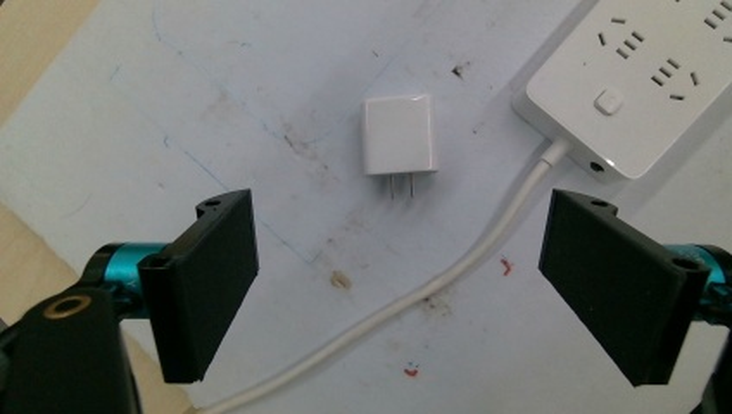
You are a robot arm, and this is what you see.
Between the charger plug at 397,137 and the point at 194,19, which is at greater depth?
That's the point at 194,19.
